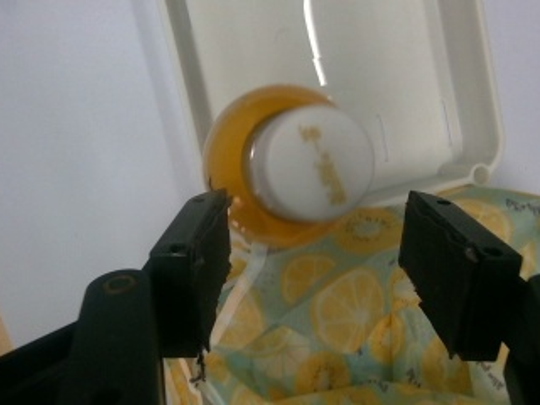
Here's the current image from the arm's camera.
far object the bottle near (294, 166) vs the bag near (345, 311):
bag
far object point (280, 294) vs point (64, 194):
point (64, 194)
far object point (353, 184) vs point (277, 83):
point (277, 83)
